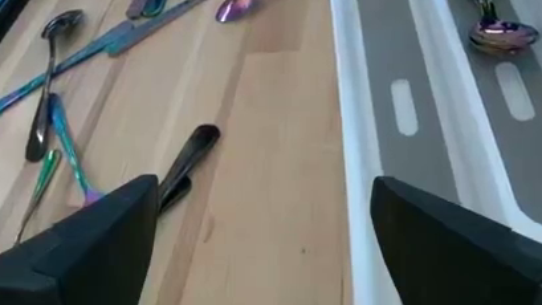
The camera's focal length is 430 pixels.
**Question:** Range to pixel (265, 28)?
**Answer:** 35.4 centimetres

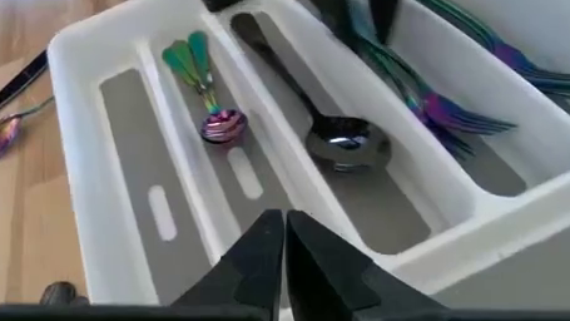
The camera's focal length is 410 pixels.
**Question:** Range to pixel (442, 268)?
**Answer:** 20.9 centimetres

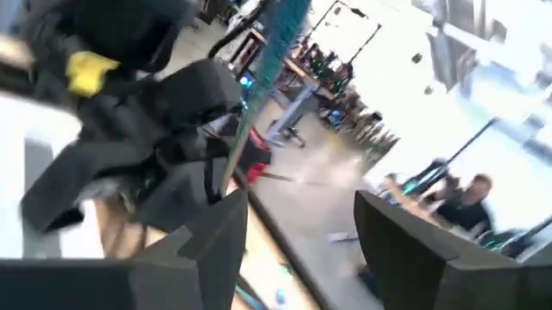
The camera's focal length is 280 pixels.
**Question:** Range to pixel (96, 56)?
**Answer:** 20.4 centimetres

